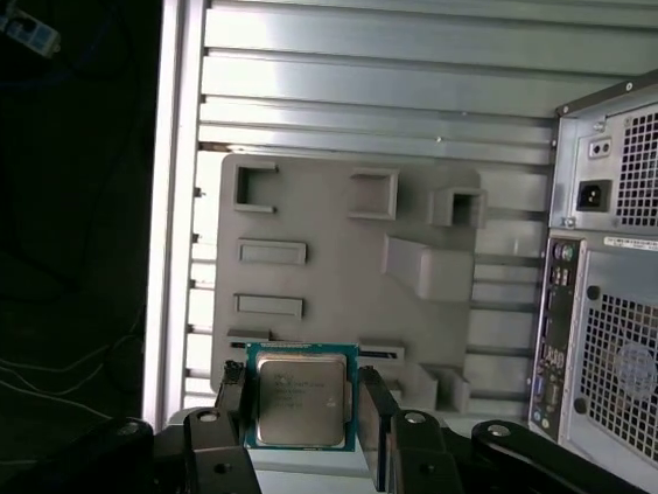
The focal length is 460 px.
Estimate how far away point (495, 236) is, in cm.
39.4
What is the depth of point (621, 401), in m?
0.291
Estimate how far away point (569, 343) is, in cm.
34.0
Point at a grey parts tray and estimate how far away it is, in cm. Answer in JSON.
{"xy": [340, 252], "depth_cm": 39.1}
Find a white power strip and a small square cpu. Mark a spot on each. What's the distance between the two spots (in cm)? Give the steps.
White power strip: pixel (42, 40), depth: about 119.4 cm
Small square cpu: pixel (303, 402), depth: about 15.4 cm
Offset across the image: about 85.3 cm
Depth offset = 119.4 - 15.4 = 104.0 cm
Straight-line distance = sqrt(offset across the image^2 + depth offset^2) = sqrt(85.3^2 + 104.0^2) = 134.5 cm
